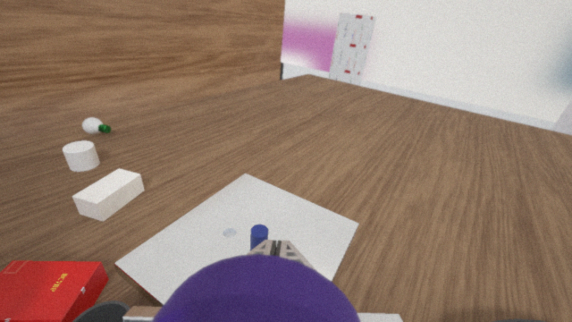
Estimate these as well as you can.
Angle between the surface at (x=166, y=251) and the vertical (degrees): 90
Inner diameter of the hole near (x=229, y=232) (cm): 1
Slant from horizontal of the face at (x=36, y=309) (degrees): 0
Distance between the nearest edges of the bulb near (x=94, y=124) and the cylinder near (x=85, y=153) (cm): 6
